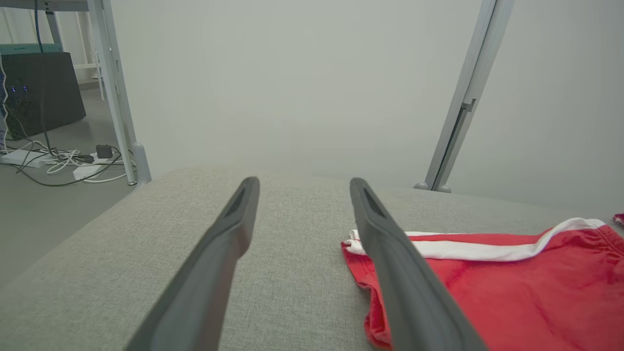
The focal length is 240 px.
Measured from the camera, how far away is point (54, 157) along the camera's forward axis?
1195 mm

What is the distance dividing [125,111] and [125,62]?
0.168 m

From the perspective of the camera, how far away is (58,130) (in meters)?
1.574

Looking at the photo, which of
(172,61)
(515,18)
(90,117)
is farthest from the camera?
(90,117)

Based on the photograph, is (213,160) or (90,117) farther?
(90,117)

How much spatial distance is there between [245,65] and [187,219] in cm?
50.6

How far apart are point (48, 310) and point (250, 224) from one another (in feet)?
0.836

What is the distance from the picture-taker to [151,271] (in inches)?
9.35

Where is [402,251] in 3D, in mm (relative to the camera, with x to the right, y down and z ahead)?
(27, 25, 69)

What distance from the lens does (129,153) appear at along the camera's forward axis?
38.15 inches

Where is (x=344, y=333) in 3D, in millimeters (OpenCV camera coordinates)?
(29, 138, 196)

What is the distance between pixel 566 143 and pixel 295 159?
775 mm

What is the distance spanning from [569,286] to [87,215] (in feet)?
4.308

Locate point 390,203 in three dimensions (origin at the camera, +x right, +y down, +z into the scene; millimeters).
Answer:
(129, 58, 385)

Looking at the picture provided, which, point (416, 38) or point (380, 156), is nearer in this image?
point (416, 38)

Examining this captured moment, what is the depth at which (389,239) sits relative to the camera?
74mm

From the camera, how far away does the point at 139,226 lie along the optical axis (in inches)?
11.79

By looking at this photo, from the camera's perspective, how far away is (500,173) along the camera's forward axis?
2.275ft

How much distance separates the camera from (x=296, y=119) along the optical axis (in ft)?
2.362

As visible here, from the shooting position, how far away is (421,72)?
614 millimetres

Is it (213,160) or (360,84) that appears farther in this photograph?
(213,160)

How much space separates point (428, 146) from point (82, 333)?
0.761 metres

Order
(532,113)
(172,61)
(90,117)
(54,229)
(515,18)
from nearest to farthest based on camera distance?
(515,18) → (532,113) → (172,61) → (54,229) → (90,117)
